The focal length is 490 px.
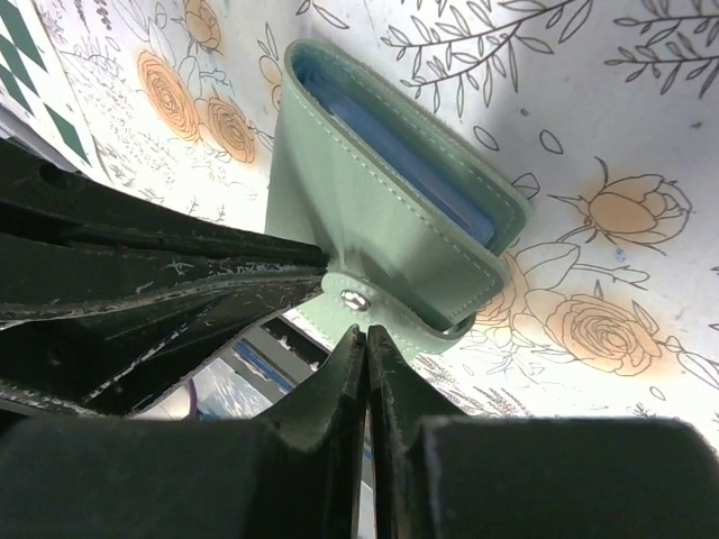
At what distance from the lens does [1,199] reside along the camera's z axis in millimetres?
101

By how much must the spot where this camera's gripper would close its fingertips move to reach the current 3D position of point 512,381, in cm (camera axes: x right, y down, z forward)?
(4.9, 1.8, 1.3)

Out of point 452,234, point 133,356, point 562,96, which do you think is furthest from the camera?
point 133,356

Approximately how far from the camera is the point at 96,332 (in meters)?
0.134

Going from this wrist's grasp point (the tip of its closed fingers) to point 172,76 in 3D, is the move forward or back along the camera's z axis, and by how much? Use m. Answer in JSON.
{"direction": "forward", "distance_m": 0.044}

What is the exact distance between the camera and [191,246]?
0.432 ft

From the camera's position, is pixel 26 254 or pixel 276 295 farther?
pixel 276 295

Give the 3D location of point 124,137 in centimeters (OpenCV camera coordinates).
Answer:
(-13.1, -7.3, 27.2)

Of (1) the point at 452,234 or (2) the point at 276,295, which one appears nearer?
(1) the point at 452,234

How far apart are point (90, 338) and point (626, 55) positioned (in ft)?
0.468

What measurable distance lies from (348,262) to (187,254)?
0.148ft

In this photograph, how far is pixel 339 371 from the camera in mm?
104

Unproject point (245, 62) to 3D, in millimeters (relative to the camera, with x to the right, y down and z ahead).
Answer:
(-36, -66, 156)

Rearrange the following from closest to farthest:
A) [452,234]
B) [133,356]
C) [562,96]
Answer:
[562,96]
[452,234]
[133,356]

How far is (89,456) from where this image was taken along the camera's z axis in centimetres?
3.2

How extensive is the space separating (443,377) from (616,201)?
112mm

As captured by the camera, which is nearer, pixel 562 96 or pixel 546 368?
pixel 562 96

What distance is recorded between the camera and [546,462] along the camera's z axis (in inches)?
1.23

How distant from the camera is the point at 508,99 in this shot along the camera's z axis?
0.102 metres

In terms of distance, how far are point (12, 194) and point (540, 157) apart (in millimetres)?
113

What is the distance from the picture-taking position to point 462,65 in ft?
0.343

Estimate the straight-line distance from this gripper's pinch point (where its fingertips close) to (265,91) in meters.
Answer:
0.084

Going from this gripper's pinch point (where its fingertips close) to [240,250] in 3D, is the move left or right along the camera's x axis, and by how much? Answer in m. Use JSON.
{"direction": "left", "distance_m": 0.036}

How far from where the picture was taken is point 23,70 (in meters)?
0.318

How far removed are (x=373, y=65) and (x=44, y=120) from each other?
335 millimetres

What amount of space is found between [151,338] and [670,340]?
0.135 metres

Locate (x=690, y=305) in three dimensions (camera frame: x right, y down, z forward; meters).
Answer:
(0.071, 0.008, 0.101)
